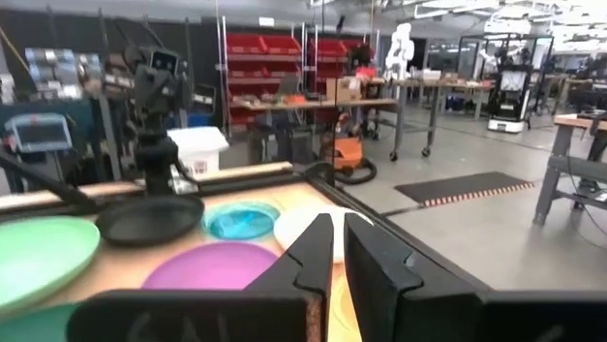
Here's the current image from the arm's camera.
The surface at [88, 181] appears at a camera distance of 8.0 feet.
Judging by eye, the surface at [574, 233] is 7.5 feet from the camera.
The range from the camera to the surface at [134, 14] is 12.3 feet.
Judging by eye, the surface at [47, 88] is 6.8 feet from the camera.
The surface at [47, 88] and the surface at [574, 233] sit about 12.6 feet from each other.
Relative to the camera, the surface at [470, 139] sits at a depth of 15.5 feet.
Of the surface at [379, 62] and the surface at [346, 70], the one in front from the camera's view is the surface at [346, 70].
